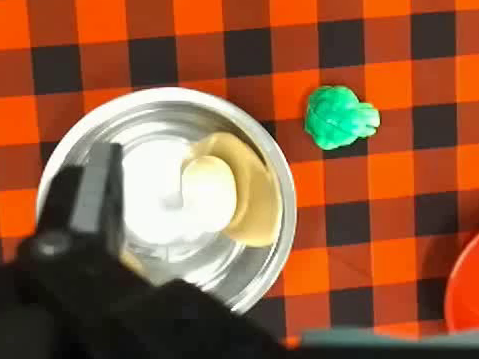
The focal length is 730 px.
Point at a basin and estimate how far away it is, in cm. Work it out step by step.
Pixel: (102, 115)
Opposite edges: (74, 125), (290, 249)
Apparent size = sqrt((290 - 74)**2 + (249 - 125)**2) = 249 px
Real size ~ 20.4 cm
Distance = focal length * real size / apparent size = 730 * 20.4 / 249 = 59.8 cm
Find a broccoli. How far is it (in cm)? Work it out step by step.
Pixel: (339, 117)
Opposite edges: (305, 118), (379, 118)
Apparent size = 379 - 305 = 74 px
Real size ~ 6.2 cm
Distance = focal length * real size / apparent size = 730 * 6.2 / 74 = 61.2 cm
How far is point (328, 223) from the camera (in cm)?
66.1
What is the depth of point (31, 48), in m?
0.622
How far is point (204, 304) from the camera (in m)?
0.095
